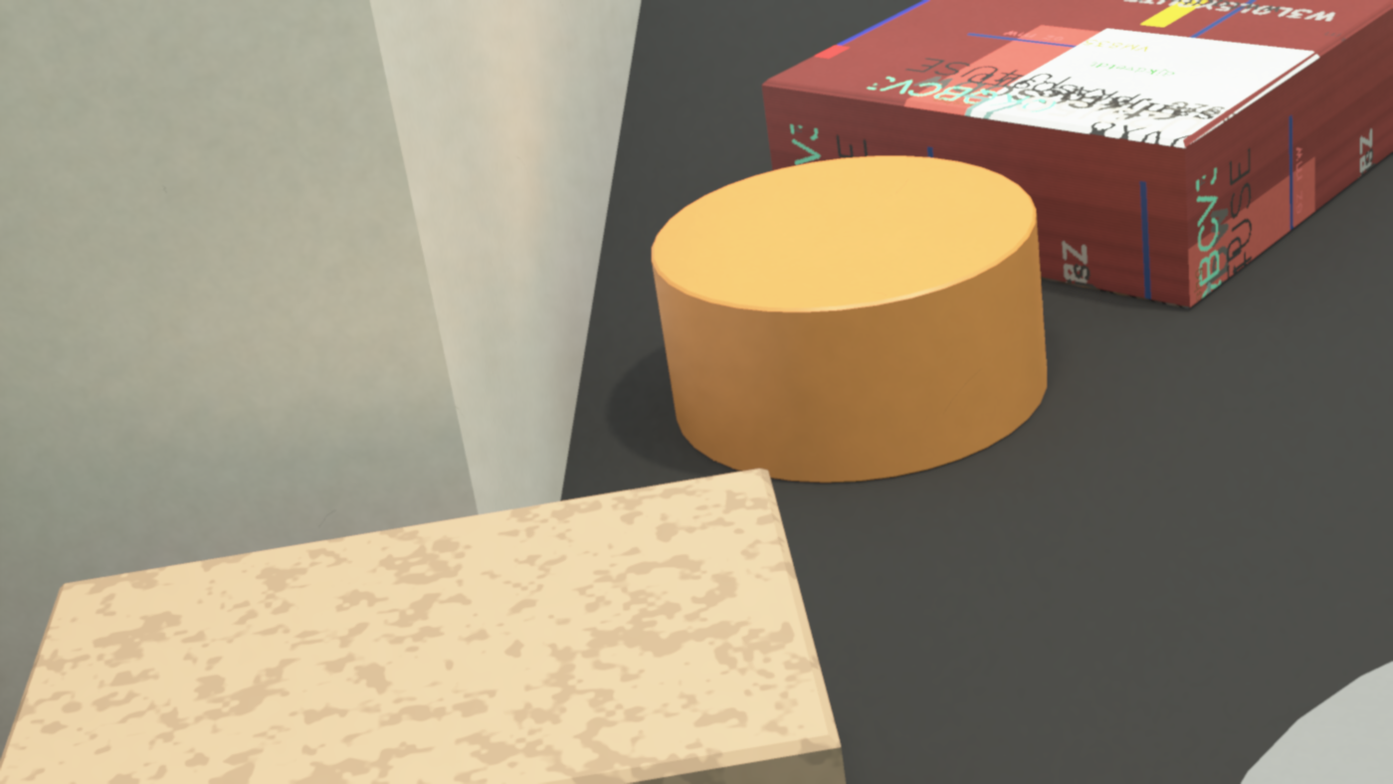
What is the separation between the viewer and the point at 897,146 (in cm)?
33.4

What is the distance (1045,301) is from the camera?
12.58 inches

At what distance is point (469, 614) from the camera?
190 mm

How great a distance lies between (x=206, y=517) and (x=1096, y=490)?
0.112m

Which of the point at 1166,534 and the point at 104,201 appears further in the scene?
the point at 1166,534

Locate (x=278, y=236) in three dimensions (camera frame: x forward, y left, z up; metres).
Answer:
(0.211, 0.042, 0.016)

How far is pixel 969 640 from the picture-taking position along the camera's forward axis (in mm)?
242

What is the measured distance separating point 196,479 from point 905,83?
0.154m

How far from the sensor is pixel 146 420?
22.1 cm

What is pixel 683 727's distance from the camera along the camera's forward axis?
17.0 centimetres

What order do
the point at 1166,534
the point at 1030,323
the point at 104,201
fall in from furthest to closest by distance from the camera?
the point at 1030,323, the point at 1166,534, the point at 104,201

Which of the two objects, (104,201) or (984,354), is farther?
(984,354)

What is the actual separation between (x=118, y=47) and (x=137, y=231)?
0.019 m

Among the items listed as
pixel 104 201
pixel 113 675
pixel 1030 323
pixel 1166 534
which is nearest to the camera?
pixel 113 675

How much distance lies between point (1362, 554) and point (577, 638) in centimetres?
10.9

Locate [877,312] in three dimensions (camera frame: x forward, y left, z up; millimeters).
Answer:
(267, -23, 10)

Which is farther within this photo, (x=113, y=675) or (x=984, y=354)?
(x=984, y=354)

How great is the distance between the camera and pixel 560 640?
0.603ft

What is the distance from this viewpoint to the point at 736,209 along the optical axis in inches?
11.84

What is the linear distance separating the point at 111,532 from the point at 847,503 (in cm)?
9.5

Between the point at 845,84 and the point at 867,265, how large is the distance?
0.072 metres

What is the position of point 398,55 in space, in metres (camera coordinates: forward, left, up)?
(0.211, 0.030, 0.034)

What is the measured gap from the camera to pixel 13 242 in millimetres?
212
